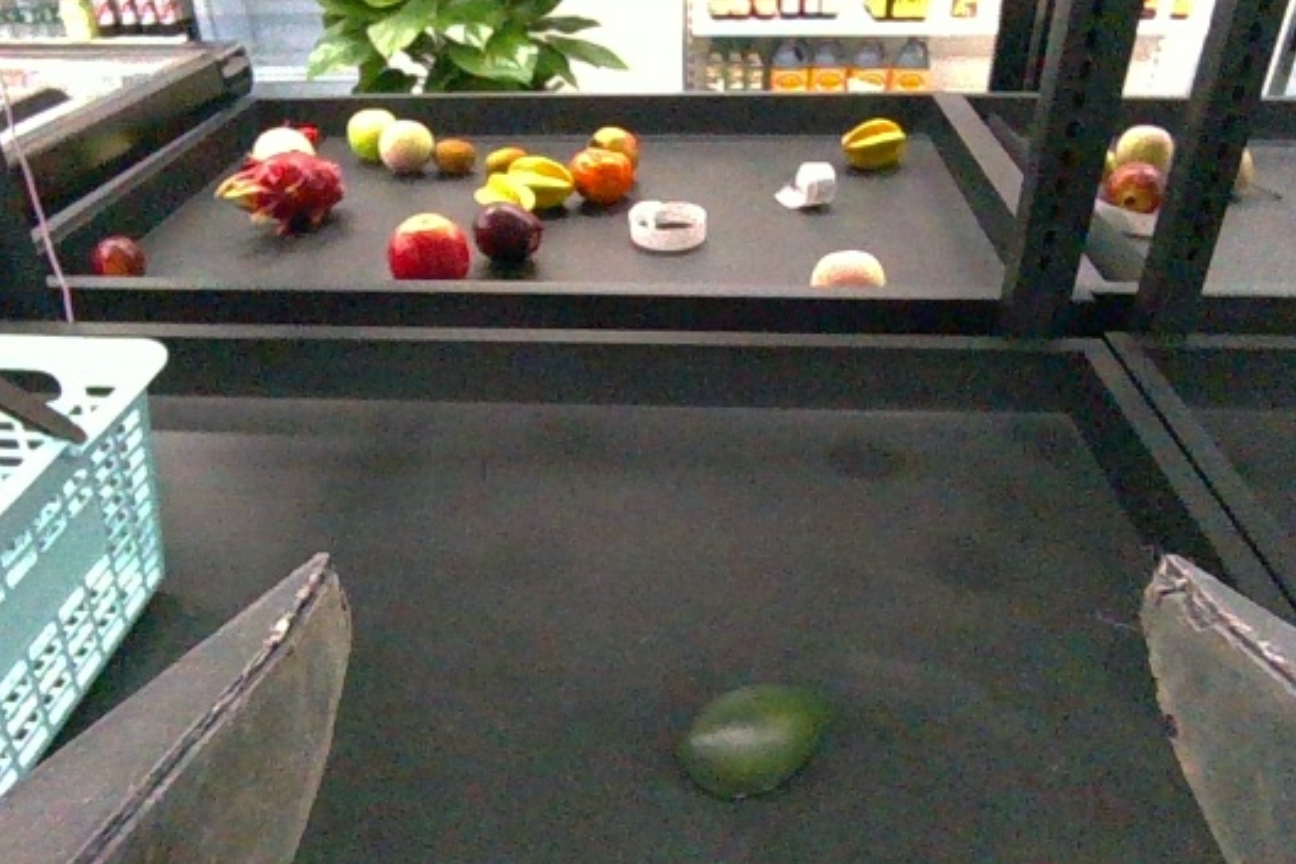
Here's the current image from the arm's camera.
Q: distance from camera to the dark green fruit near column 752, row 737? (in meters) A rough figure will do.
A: 0.55
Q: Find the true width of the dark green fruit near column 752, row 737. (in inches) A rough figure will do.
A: 2
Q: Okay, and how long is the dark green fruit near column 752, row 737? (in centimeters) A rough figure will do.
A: 8
